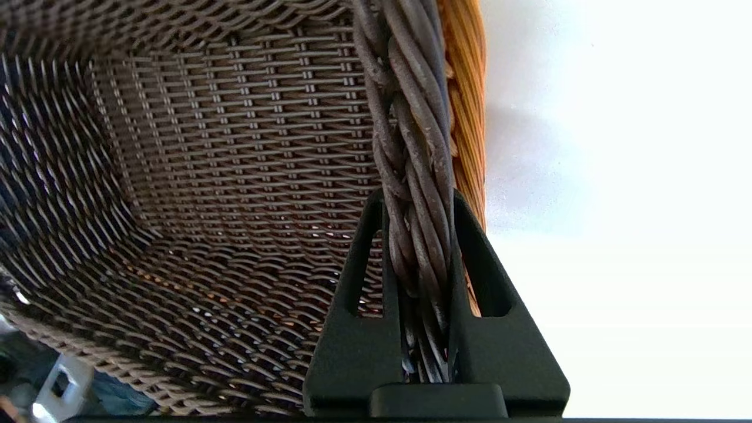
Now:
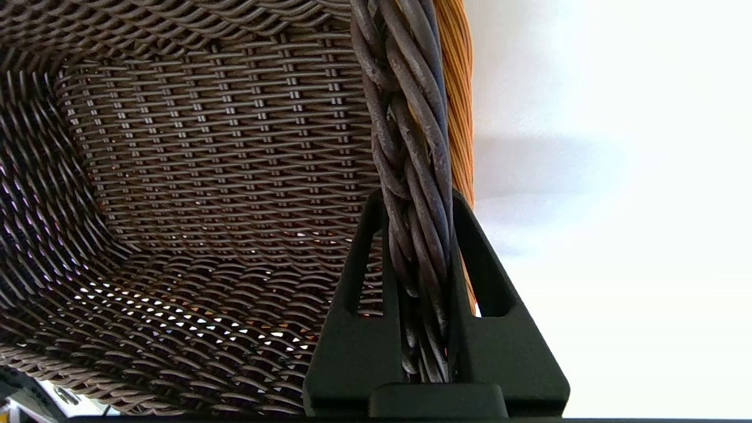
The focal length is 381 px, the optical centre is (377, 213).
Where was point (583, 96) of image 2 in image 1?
[681, 89]
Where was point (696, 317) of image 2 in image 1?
[695, 344]
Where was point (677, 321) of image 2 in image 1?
[674, 343]
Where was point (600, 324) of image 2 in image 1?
[596, 329]
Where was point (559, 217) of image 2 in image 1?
[599, 214]
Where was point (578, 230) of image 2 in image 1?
[614, 231]
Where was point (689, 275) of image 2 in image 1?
[707, 303]
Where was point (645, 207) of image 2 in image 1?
[695, 225]
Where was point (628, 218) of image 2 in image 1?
[671, 232]
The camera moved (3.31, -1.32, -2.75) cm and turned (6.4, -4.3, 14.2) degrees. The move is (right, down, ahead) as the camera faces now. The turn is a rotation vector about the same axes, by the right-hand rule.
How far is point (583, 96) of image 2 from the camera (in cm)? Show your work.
Same point in image 1: (681, 89)
Lens distortion: small
Corrected for the turn = (681, 89) rotated by (-6.4, 4.3, -14.2) degrees = (680, 54)
Disparity in x = 680 − 583 = 97 px
Pixels from centre = 680 − 377 = 303 px
Depth = (focal length × move right − pixels from centre × move ahead) ÷ disparity = (381 × 3.31 − 303 × (-2.75)) ÷ 97 = (1261.11 − (-833.25)) ÷ 97 = 2094.36 ÷ 97 = 21.6 cm
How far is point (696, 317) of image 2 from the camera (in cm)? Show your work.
Same point in image 1: (695, 344)
Lens distortion: small
Corrected for the turn = (695, 344) rotated by (-6.4, 4.3, -14.2) degrees = (791, 308)
Disparity in x = 791 − 696 = 95 px
Pixels from centre = 791 − 377 = 414 px
Depth = (focal length × move right − pixels from centre × move ahead) ÷ disparity = (381 × 3.31 − 414 × (-2.75)) ÷ 95 = (1261.11 − (-1138.5)) ÷ 95 = 2399.61 ÷ 95 = 25.3 cm
